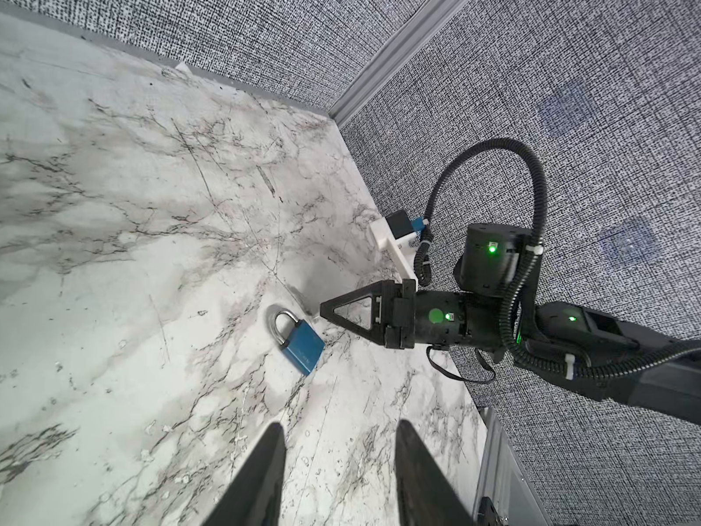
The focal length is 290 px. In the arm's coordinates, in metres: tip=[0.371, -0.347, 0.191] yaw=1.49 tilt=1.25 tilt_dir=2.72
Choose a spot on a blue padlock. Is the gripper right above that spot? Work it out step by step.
Blue padlock: at (304, 346)
Going straight down, the gripper lands at: (142, 476)
Gap right in the image ≈ 0.116 m
Gap up in the image ≈ 0.114 m
Image right, in the arm's axes = (cos(yaw), sin(yaw)) = (cos(1.49), sin(1.49)) = (0.081, 0.997)
Image up, in the arm's axes = (-sin(yaw), cos(yaw)) = (-0.997, 0.081)
Move = gap right × image right + gap up × image up = 0.116 × (0.081, 0.997) + 0.114 × (-0.997, 0.081) = (-0.104, 0.125) m
Goal = tip + move = (0.371, -0.347) + (-0.104, 0.125) = (0.267, -0.222) m
Distance to move = √((-0.104)² + 0.125²) = 0.163 m
Lined up (within 0.02 m)? 0.163 ≥ 0.02, so no
